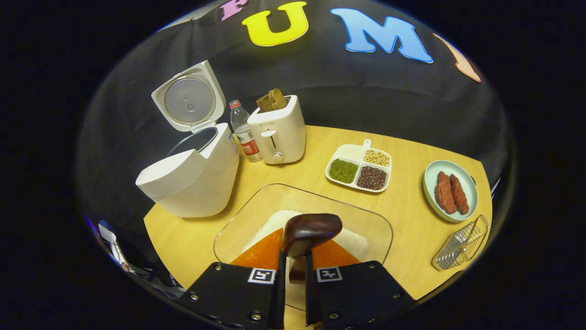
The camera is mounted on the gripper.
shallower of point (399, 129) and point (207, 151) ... point (207, 151)
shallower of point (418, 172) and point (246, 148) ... point (418, 172)
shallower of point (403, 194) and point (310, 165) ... point (403, 194)
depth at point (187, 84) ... 11 inches
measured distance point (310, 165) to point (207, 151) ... 11 inches
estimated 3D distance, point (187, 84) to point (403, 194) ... 26 inches
